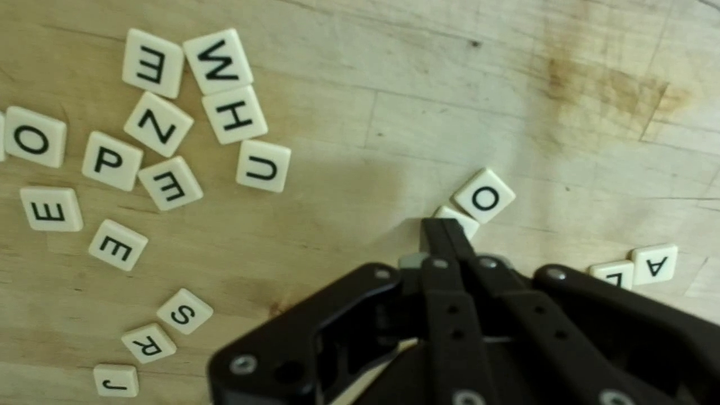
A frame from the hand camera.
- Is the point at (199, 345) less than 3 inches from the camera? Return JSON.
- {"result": false}
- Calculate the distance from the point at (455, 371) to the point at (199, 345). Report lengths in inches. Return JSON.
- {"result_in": 6.6}
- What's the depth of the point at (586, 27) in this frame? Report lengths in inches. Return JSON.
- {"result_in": 5.8}
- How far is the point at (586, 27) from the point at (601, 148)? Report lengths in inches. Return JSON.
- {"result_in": 1.9}
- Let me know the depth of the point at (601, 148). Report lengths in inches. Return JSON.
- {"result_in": 6.6}
